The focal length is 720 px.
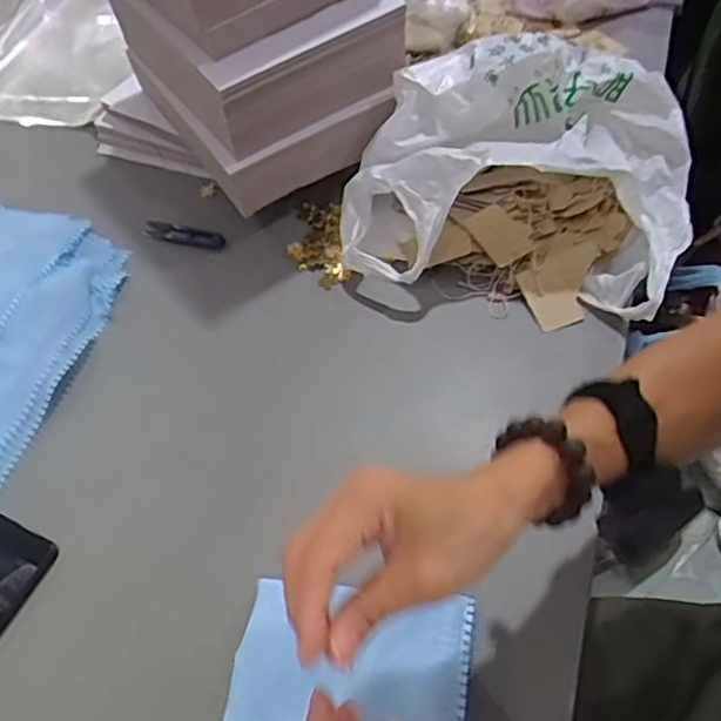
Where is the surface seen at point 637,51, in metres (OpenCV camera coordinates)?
(0.362, -0.405, 0.945)

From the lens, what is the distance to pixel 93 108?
0.900m

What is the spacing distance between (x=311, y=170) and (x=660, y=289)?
366 mm

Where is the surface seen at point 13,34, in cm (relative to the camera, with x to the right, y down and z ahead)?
(-52.2, -49.0, 108.5)

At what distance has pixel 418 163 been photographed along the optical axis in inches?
25.66

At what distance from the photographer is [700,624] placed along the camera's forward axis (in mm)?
564

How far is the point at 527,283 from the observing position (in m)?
0.672

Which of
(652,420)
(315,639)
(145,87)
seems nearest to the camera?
(315,639)

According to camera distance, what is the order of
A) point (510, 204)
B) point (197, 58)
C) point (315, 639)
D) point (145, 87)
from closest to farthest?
point (315, 639) < point (197, 58) < point (510, 204) < point (145, 87)

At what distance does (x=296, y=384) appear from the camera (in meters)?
0.683

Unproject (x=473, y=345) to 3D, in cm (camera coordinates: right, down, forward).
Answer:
(10.4, -1.4, 66.5)

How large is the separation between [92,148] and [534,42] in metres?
0.541

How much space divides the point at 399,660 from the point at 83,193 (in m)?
0.670

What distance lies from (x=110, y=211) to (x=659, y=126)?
60.5 centimetres

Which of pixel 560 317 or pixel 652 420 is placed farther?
pixel 560 317

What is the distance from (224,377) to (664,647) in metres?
0.436

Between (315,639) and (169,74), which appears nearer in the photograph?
(315,639)

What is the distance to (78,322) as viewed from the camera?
2.323 feet

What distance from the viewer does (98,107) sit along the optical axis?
0.896 m

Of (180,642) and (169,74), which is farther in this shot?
(169,74)

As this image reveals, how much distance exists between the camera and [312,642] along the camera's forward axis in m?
0.333

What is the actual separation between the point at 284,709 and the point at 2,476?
0.328 metres

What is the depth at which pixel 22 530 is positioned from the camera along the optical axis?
0.592 m
